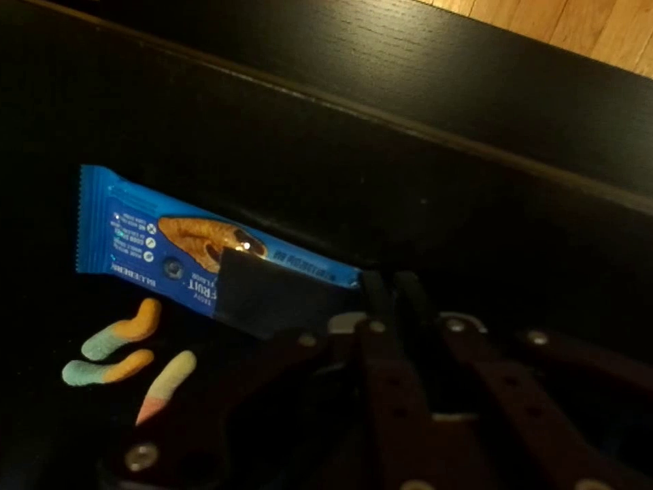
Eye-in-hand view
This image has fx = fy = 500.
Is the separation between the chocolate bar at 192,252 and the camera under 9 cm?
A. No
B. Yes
A
